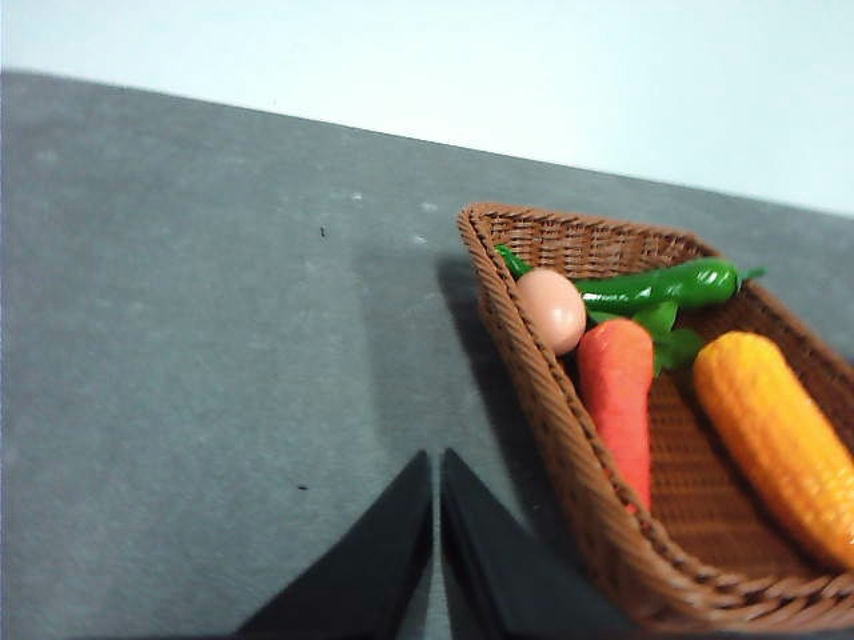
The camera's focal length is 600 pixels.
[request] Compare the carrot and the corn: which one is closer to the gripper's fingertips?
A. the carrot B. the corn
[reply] A
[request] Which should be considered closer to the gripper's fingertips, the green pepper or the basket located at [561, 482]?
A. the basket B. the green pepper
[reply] A
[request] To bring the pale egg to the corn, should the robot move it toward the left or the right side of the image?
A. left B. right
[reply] B
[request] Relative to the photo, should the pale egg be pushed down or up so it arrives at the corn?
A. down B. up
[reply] A
